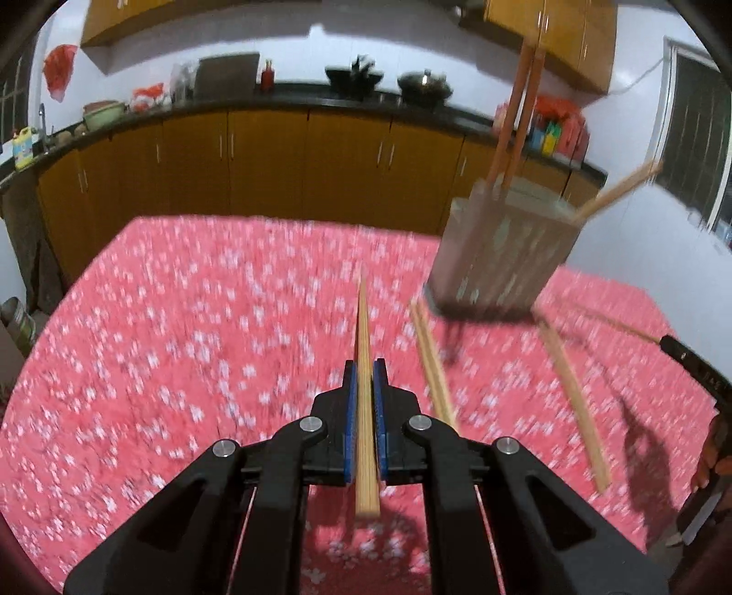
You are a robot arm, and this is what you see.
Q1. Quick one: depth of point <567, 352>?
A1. 0.280 metres.

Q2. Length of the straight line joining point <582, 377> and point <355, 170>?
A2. 1.273 metres.

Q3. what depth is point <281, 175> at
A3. 1.234 metres.

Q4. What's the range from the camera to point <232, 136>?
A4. 1.053 metres.

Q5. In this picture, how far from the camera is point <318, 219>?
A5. 1.427 metres.

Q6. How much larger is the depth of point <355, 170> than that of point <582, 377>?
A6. 1.018 metres.

